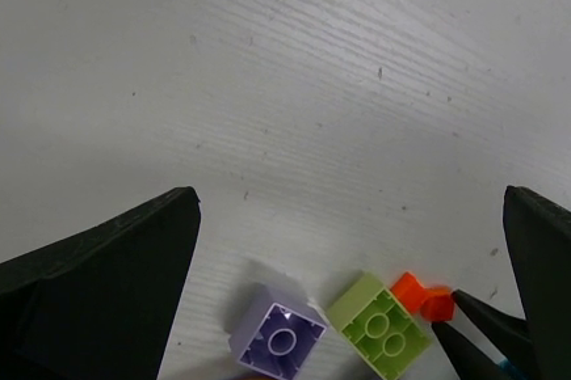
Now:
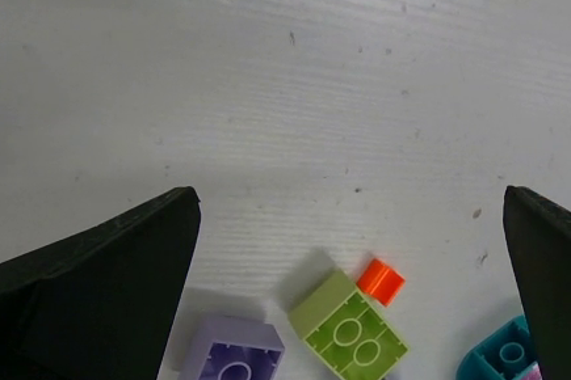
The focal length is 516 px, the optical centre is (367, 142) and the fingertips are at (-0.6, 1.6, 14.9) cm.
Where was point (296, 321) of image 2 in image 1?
[332, 316]
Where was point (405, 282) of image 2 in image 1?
[430, 297]
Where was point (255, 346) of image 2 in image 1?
[304, 317]
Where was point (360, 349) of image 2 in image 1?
[388, 341]
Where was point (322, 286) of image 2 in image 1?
[356, 284]
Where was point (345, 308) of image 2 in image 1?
[375, 304]
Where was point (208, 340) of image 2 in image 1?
[268, 302]
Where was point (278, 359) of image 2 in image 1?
[320, 336]
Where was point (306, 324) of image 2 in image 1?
[342, 318]
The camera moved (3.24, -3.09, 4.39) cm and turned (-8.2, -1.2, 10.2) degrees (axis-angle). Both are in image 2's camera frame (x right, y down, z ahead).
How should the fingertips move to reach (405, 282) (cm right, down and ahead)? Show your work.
In image 1: (430, 297)
Lens distortion: small
With the camera's turn undone = (430, 297) rotated by (8.2, 1.2, -10.2) degrees = (458, 206)
Shift in y = 206 - 282 = -76 px
Pixels from centre = 206 - 142 = 64 px
Depth = (focal length * move down - pixels from centre * move ahead) / shift = (516 * (-3.09) - 64 * 4.39) / (-76) = (-1594.44 - 280.96) / (-76) = -1875.4 / (-76) = 24.7 cm
Right of the camera = (x - centre x) * depth / focal length = (405 - 367) * 24.7 / 516 = 1.8 cm
Down from the camera = (y - centre y) * depth / focal length = (282 - 142) * 24.7 / 516 = 6.7 cm
From the fingertips = (right, down, depth) - fingertips = (1.8, 6.7, 24.7) - (-0.6, 1.6, 14.9) = (2.4, 5.1, 9.8) cm
Would closing now pinch that exact spot? no
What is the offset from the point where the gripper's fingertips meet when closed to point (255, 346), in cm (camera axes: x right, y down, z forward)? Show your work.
In image 1: (304, 317)
Lens distortion: small
With the camera's turn undone = (304, 317) rotated by (8.2, 1.2, -10.2) degrees = (341, 245)
Shift in y = 245 - 346 = -101 px
Pixels from centre = 245 - 142 = 103 px
Depth = (focal length * move down - pixels from centre * move ahead) / shift = (516 * (-3.09) - 103 * 4.39) / (-101) = (-1594.44 - 452.17) / (-101) = -2046.61 / (-101) = 20.3 cm
Right of the camera = (x - centre x) * depth / focal length = (255 - 367) * 20.3 / 516 = -4.4 cm
Down from the camera = (y - centre y) * depth / focal length = (346 - 142) * 20.3 / 516 = 8.0 cm
From the fingertips = (right, down, depth) - fingertips = (-4.4, 8.0, 20.3) - (-0.6, 1.6, 14.9) = (-3.8, 6.4, 5.4) cm
Would closing now pinch that exact spot? no
